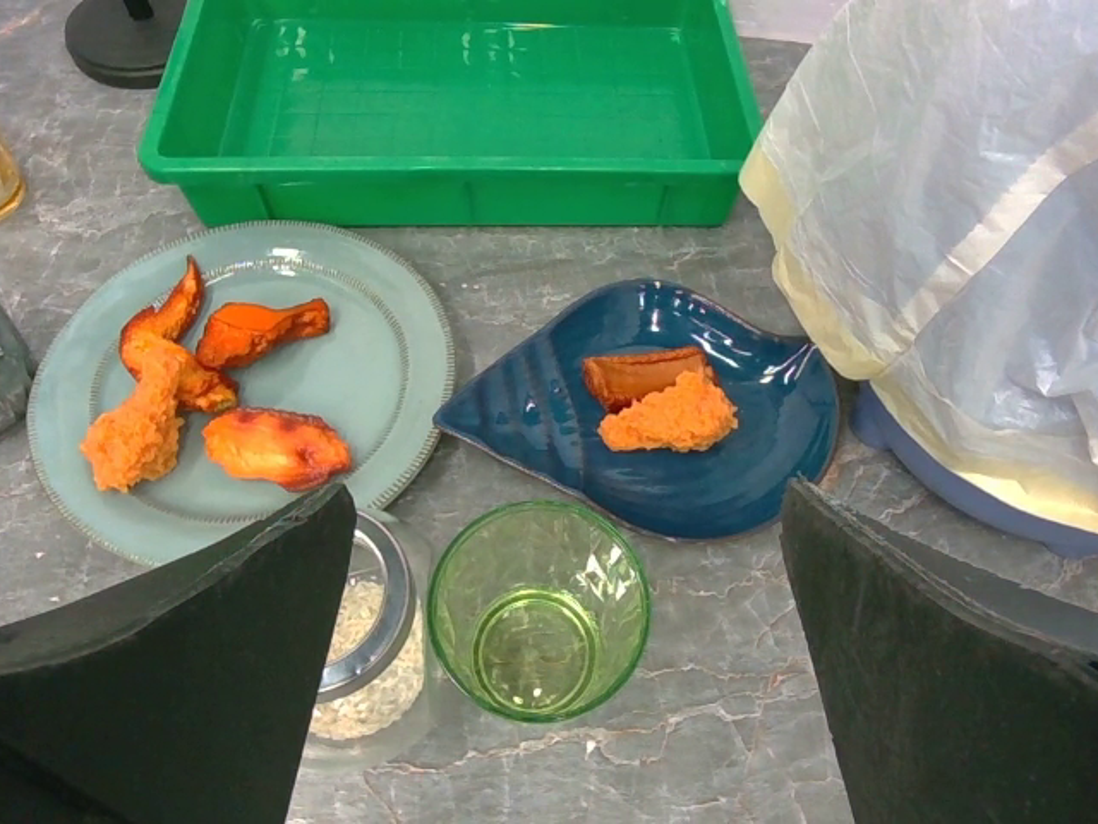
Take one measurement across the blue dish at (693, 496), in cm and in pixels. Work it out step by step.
Real size ≈ 16.6 cm
Opposite edges: (530, 338), (811, 478)
Size in the image = √((811 - 530)² + (478 - 338)²) = 314 px
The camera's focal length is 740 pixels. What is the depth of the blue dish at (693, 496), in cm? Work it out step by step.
Distance = focal length × real size / size in the image = 740 × 16.6 / 314 = 39.1 cm
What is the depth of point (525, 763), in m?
0.331
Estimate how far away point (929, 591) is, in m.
0.089
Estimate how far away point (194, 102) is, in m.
0.467
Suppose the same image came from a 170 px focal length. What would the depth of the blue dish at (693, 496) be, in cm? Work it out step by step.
Distance = focal length × real size / size in the image = 170 × 16.6 / 314 = 9.0 cm
